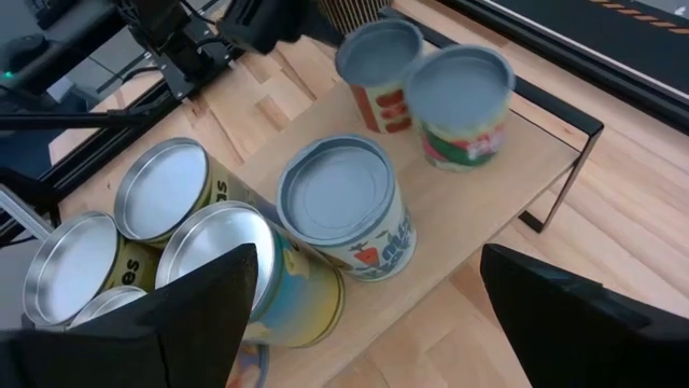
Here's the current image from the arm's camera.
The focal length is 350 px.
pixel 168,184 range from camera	20.5 cm.
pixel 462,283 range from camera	35.9 cm.
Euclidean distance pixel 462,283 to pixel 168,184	29.0 cm.
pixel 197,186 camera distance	19.6 cm.
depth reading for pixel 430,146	24.0 cm.
